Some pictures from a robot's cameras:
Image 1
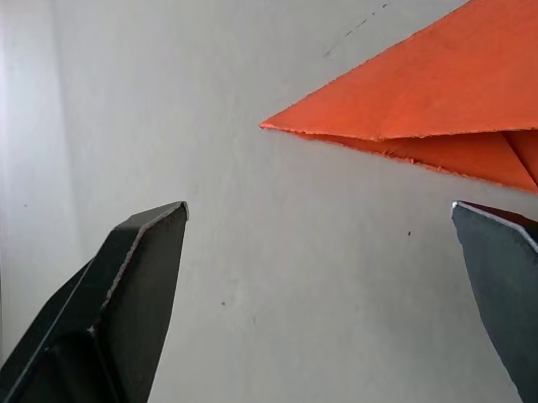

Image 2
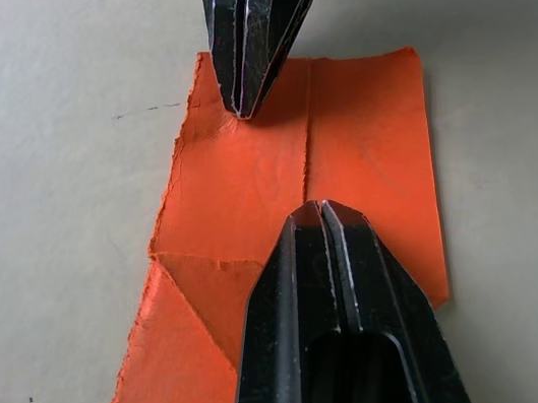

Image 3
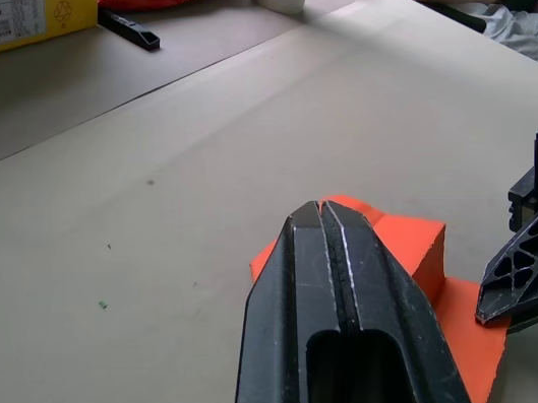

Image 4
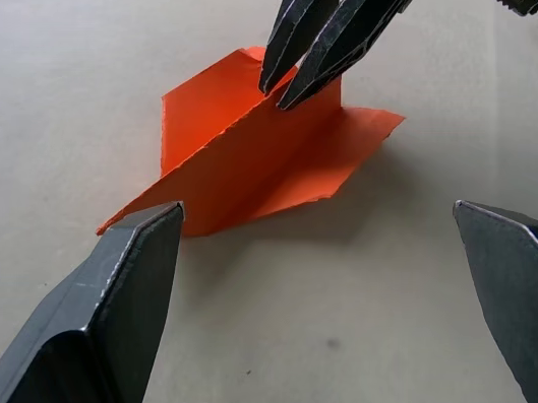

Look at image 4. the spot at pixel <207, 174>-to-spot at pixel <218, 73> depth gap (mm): 49
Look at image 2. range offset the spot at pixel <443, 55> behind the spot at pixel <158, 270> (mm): 26
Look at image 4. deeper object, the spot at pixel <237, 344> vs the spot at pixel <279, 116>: spot at pixel <279, 116>
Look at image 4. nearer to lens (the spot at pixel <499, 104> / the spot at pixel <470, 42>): spot at pixel <499, 104>
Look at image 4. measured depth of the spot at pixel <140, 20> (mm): 230
